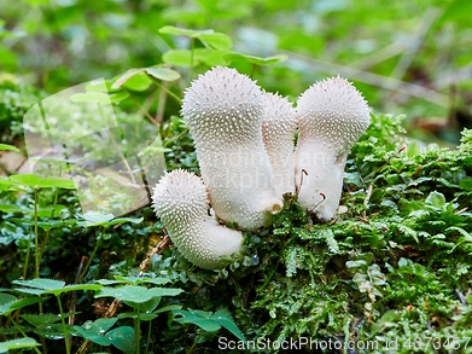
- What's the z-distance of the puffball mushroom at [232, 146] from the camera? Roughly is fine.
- roughly 24 centimeters
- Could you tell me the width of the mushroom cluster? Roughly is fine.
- roughly 8 centimeters
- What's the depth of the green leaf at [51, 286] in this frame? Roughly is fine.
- roughly 22 centimeters
